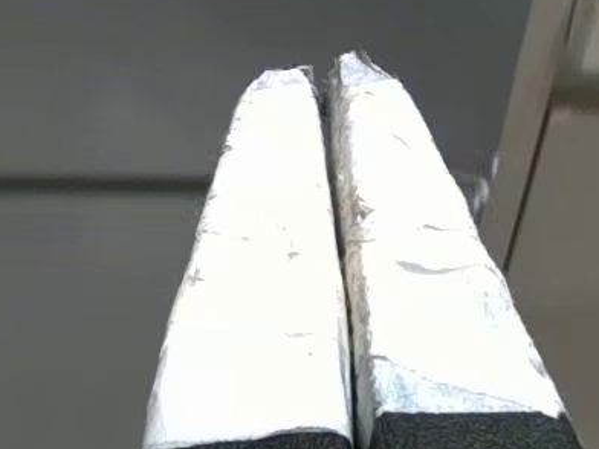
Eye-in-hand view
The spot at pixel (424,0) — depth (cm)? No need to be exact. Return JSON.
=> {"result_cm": 30}
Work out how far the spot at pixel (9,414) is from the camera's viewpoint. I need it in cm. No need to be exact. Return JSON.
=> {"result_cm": 42}
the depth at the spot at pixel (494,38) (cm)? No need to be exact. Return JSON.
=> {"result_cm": 31}
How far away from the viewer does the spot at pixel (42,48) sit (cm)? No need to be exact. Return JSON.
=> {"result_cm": 29}
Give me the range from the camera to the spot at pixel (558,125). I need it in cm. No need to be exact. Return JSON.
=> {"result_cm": 42}
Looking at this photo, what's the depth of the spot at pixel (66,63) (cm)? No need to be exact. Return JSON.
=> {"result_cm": 29}
